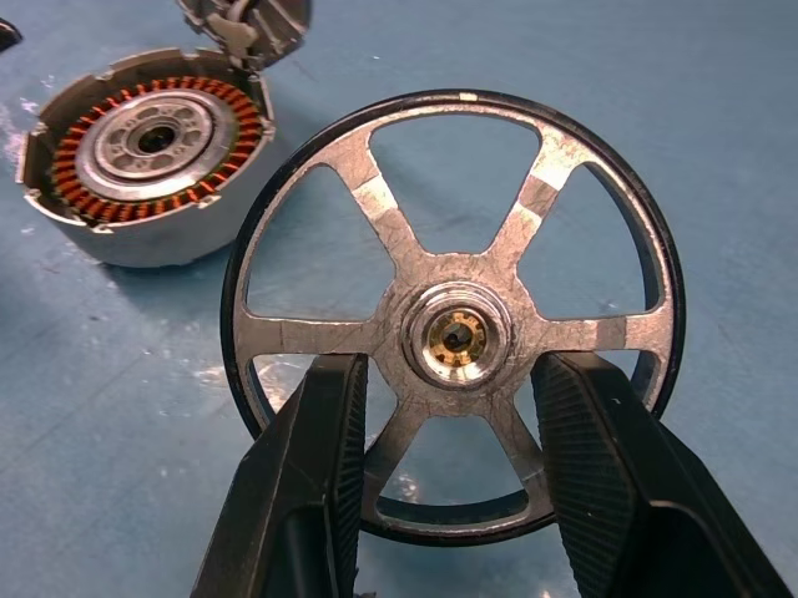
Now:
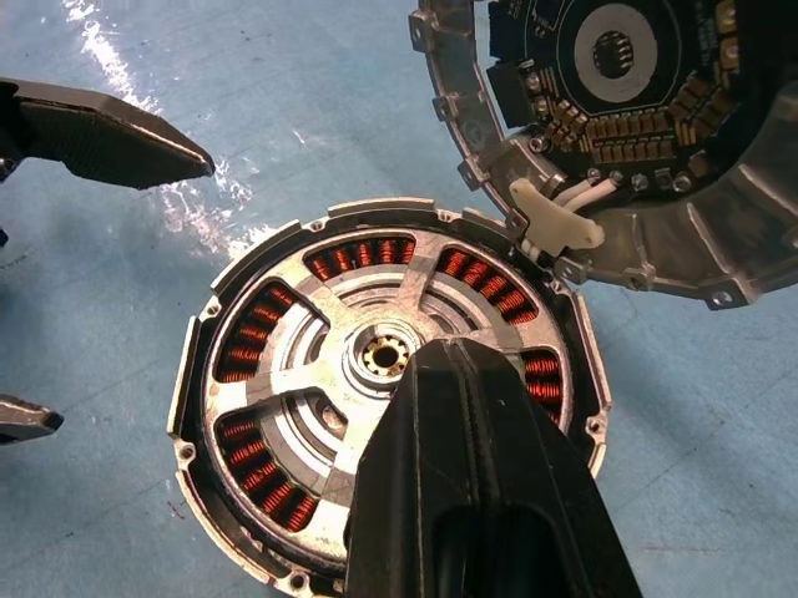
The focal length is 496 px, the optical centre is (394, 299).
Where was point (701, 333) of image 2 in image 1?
hidden
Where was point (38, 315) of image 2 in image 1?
out of view
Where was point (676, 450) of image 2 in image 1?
hidden
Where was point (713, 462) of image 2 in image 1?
hidden
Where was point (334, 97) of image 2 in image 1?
[135, 25]
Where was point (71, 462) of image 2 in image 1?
out of view
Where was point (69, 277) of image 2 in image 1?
out of view
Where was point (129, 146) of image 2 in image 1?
out of view
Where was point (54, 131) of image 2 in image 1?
out of view
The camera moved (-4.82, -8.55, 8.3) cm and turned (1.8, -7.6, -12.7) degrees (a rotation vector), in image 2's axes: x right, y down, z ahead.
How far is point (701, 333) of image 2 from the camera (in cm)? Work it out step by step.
Match in image 1: hidden, so can't triangulate
Depth ≈ 14.3 cm
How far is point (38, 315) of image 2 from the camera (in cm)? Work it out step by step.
Match in image 1: out of view, so can't triangulate
Depth ≈ 17.0 cm
